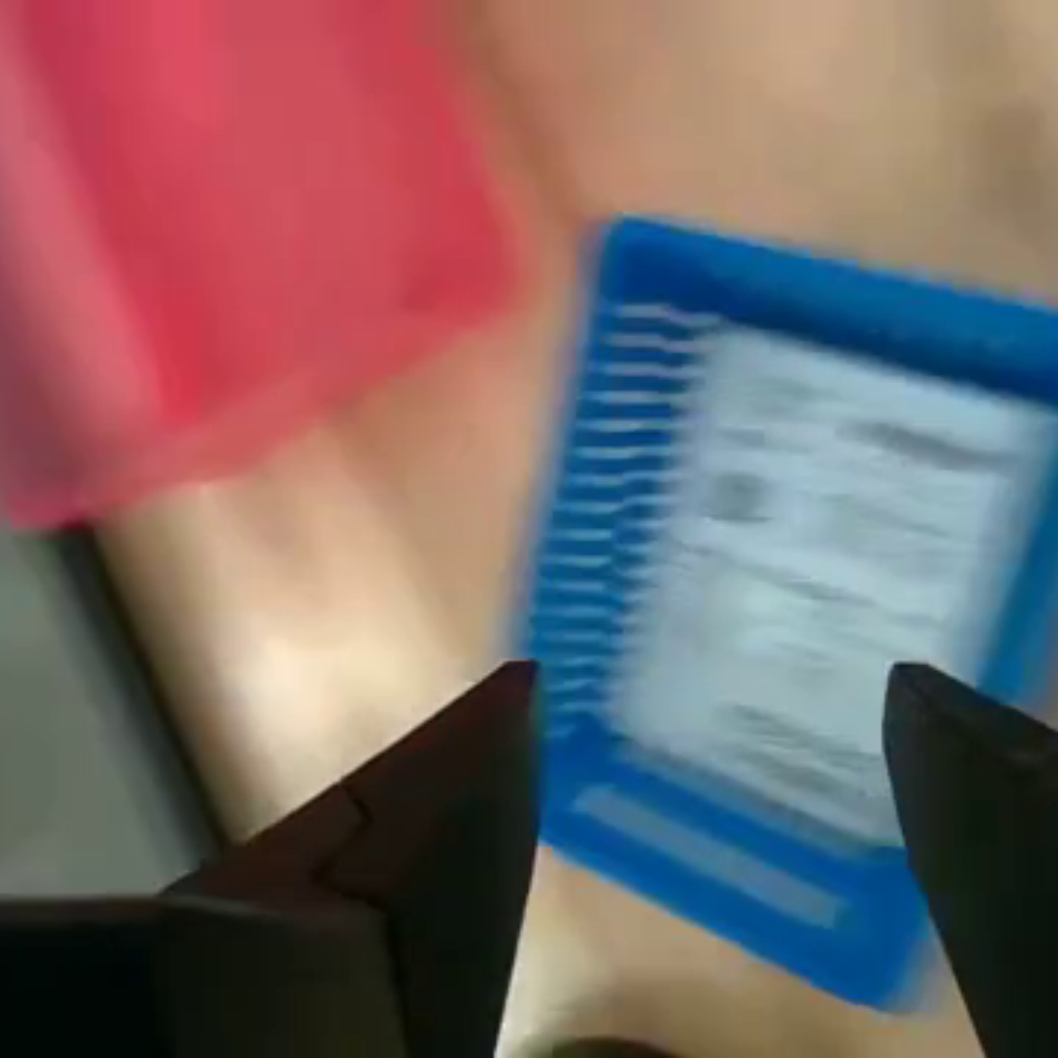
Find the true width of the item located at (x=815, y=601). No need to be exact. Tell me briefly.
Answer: Something like 12 centimeters.
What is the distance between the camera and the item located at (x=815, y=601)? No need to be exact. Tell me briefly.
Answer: Somewhere near 22 centimeters.
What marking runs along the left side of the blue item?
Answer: A row of pale, wavy short lines
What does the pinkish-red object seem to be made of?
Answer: Plastic, by the look of it
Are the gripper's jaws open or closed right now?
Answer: The gripper is open, with a clear gap between its two dark jaws.
